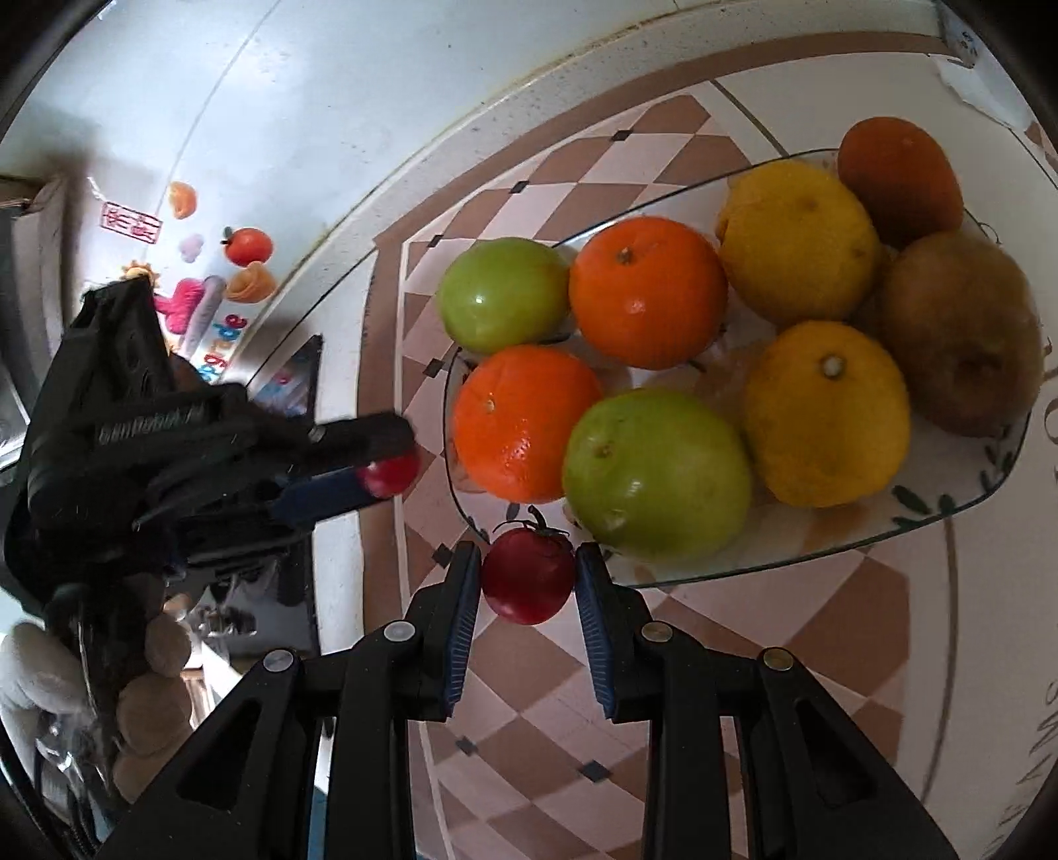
Query: Edge to edge, how wide is the small red fruit at (x=527, y=571), in cm?
Result: About 3.0 cm.
Query: Checking: how far is the green apple at (x=655, y=473) from my camera right now, in cm?
Result: About 10.2 cm.
Query: Quick one: depth of the small red fruit at (x=527, y=571), in cm?
Result: About 10.9 cm.
